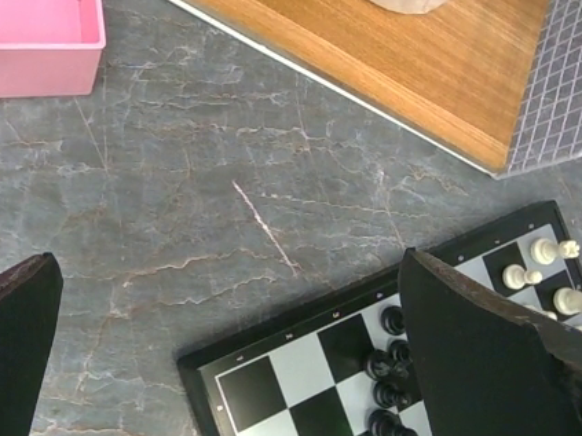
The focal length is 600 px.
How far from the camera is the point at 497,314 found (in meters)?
0.10

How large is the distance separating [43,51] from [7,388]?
0.19 m

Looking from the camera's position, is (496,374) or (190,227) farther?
(190,227)

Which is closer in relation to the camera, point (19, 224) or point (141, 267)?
point (19, 224)

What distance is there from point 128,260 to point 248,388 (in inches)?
3.79

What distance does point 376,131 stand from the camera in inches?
15.76

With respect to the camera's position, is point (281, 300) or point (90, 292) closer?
point (90, 292)

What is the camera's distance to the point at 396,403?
0.34m

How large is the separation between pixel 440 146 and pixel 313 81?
0.330 ft

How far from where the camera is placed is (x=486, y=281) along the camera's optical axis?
0.40 metres

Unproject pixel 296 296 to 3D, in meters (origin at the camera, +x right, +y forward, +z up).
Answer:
(0.002, 0.363, -0.047)

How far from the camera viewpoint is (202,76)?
357mm

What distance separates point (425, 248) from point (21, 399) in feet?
1.05

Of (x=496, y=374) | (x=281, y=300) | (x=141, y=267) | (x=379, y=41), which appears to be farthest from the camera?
(x=379, y=41)

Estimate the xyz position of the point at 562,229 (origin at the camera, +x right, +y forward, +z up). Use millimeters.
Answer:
(187, 431, -7)

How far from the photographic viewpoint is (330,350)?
35.0 cm

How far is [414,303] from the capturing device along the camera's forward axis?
141mm

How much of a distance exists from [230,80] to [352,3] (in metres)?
0.10

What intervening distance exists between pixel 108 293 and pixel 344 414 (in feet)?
0.49

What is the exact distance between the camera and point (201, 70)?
1.169 feet

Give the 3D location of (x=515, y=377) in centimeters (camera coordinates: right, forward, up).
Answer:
(3.3, 9.3, -2.4)

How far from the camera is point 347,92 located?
0.39 metres

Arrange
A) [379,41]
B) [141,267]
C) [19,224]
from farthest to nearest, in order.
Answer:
[379,41] → [141,267] → [19,224]
